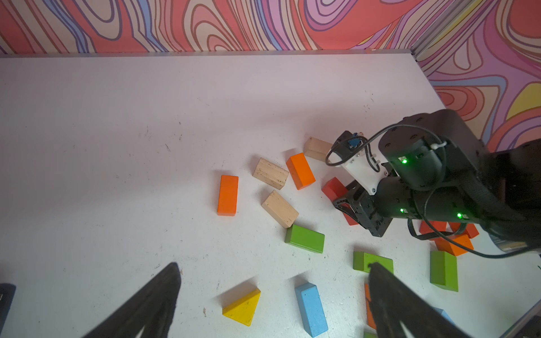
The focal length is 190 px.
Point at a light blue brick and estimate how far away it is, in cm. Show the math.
Position in the image: (314, 322)
Opposite edges: (300, 312), (322, 306)
Span in the image = sqrt((322 - 300)^2 + (312 - 306)^2) = 23 px
True span: about 3.4 cm
Distance from the camera = focal length * true span / span in the image = 190 * 3.4 / 23 = 28.1 cm
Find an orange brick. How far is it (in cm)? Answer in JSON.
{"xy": [446, 248], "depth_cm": 38.8}
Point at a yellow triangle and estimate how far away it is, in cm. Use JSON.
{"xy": [239, 311], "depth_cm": 26.3}
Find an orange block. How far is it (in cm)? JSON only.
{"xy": [230, 181], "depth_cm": 32.0}
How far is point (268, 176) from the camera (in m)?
0.344
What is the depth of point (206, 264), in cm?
29.5
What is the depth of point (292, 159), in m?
0.371
